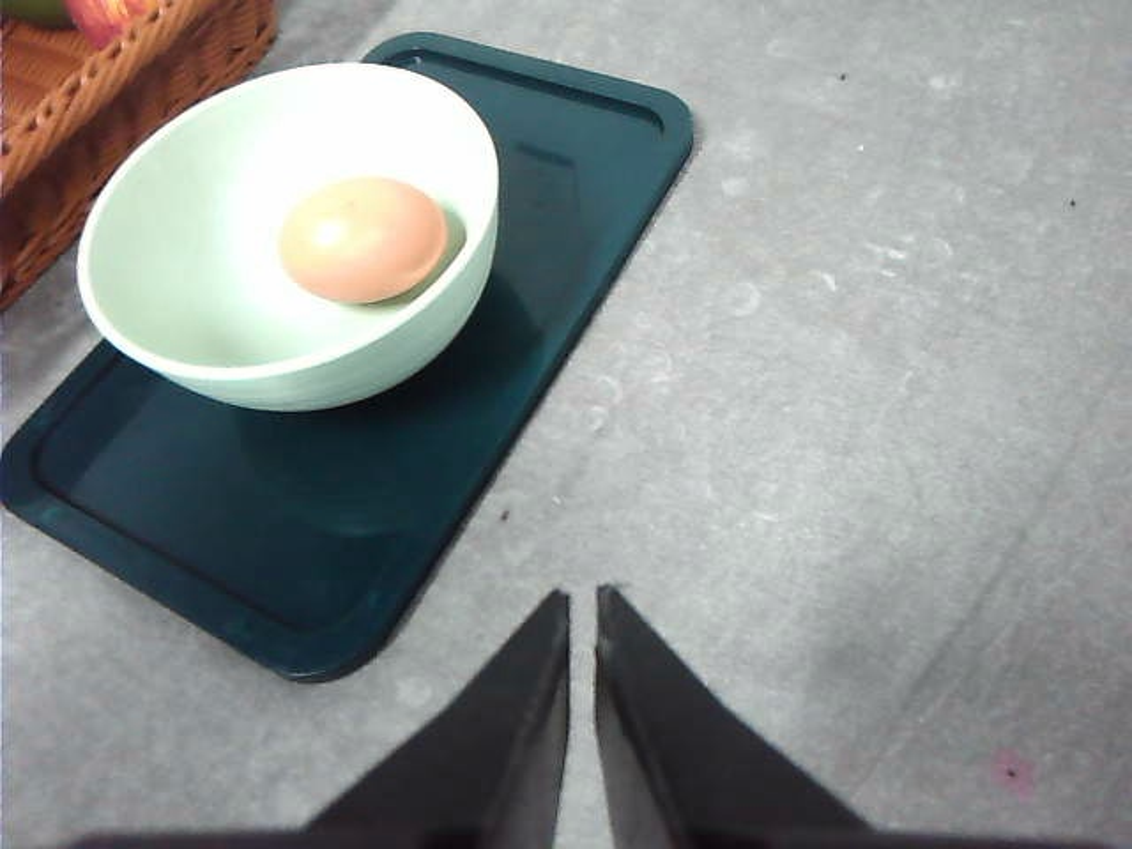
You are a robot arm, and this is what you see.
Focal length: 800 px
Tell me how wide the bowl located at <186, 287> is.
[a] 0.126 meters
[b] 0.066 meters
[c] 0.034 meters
a
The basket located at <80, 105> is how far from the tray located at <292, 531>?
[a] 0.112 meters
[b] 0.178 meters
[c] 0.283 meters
b
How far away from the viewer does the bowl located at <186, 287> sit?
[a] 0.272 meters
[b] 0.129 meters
a
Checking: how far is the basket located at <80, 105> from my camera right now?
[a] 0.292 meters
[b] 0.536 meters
a
